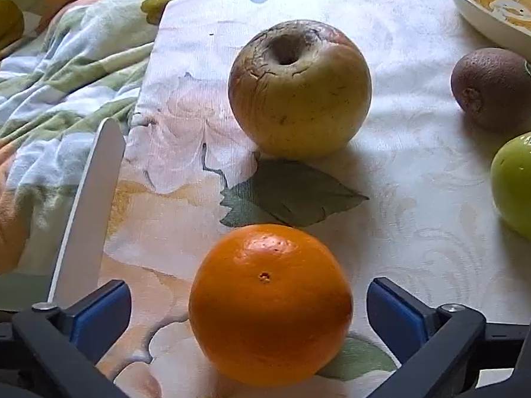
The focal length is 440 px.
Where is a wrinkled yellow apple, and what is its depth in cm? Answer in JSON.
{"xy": [300, 88], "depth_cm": 18.8}
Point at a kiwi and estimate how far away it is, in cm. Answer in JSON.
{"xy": [494, 88], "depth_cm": 21.0}
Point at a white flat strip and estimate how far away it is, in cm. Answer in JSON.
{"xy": [91, 209], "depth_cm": 19.0}
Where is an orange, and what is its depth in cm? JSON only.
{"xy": [269, 303], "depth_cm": 13.1}
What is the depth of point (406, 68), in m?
0.276
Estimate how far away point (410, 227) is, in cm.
19.9
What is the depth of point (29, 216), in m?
0.496
